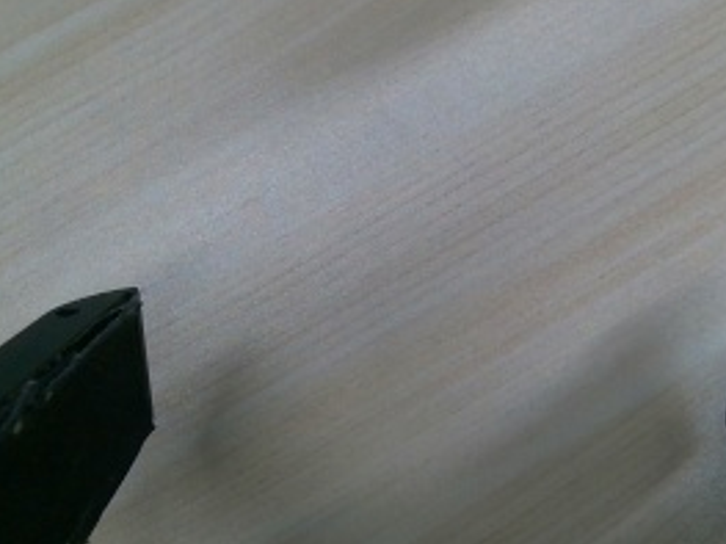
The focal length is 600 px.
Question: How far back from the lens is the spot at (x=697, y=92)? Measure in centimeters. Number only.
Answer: 12.2

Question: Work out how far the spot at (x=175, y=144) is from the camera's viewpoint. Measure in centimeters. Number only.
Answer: 12.7

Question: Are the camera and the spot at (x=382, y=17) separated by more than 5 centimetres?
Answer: yes

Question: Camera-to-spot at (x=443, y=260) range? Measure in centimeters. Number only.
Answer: 11.8

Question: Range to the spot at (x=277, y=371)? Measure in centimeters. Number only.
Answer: 11.6

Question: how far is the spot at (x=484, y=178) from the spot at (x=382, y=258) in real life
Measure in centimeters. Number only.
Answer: 2.7

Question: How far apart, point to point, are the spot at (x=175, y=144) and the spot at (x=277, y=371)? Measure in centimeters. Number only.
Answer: 5.2

